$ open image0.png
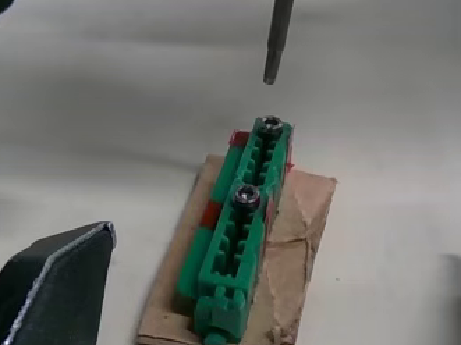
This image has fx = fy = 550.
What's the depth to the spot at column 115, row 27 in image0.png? around 7.3in
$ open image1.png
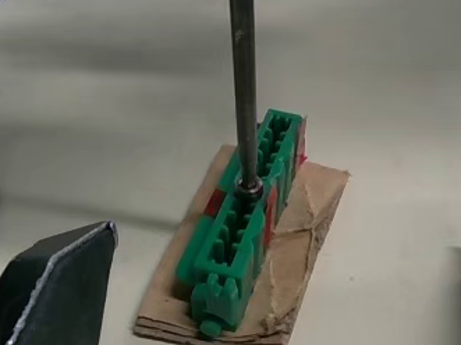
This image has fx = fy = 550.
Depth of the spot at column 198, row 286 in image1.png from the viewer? around 3.5in
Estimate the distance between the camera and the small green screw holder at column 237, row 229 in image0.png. around 3.9in
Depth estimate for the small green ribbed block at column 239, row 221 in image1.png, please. around 3.8in
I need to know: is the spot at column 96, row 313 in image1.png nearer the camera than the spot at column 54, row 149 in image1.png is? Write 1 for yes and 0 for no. 1
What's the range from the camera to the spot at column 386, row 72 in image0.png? around 6.4in
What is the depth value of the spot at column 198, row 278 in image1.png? around 3.5in
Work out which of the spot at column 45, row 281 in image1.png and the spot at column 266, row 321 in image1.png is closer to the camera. the spot at column 45, row 281 in image1.png
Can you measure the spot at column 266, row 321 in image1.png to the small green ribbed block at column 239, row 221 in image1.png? around 0.7in
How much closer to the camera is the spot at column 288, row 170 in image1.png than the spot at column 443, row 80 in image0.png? 1.9in
